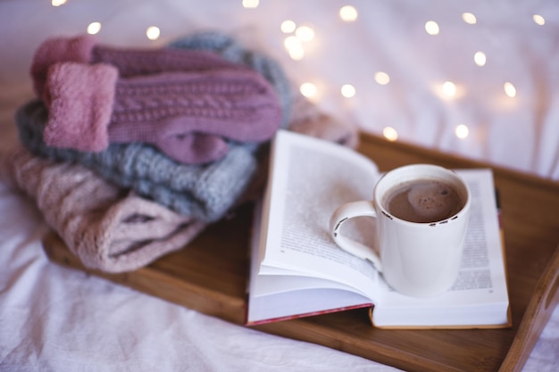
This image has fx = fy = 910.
Estimate the distance from the camera to the white mug @ [408, 239]. Tell me briefly.
Roughly 80.4 cm from the viewpoint.
Where along the depth axis is the knitted glove @ [158, 109], counting from the camera? Answer in a sentence.
That's 91.5 cm.
camera-to-surface at [366, 57] minus camera-to-open book @ [350, 277]? Answer in a sentence.
The surface at [366, 57] is farther by 24.9 cm.
